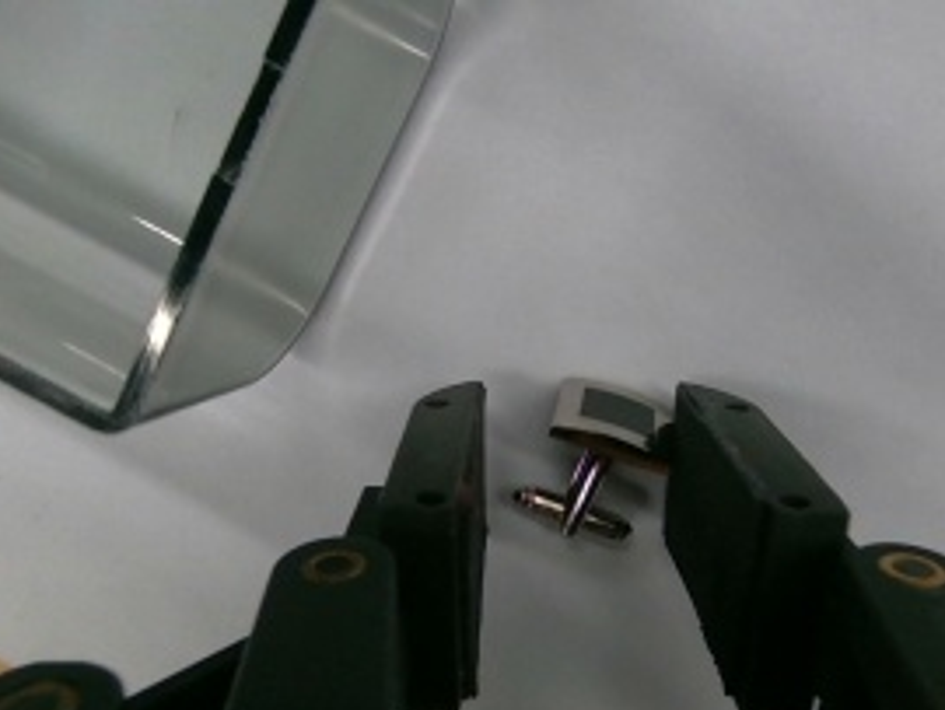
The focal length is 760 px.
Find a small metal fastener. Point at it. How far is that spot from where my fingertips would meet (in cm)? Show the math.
Where the fingertips would meet: at (572, 477), depth ≈ 11.2 cm
Small metal fastener: at (610, 421), depth ≈ 9.8 cm
Forward = object depth − fingertip depth = 9.8 − 11.2 = -1.4 cm
Right of the fingertips ≈ 0.4 cm
Down from the fingertips ≈ -0.8 cm
Distance = √(forward² + right² + down²) = √((-1.4)² + 0.4² + (-0.8)²) = 1.7 cm
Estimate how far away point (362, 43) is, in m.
0.080
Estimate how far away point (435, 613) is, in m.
0.072
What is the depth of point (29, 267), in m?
0.109
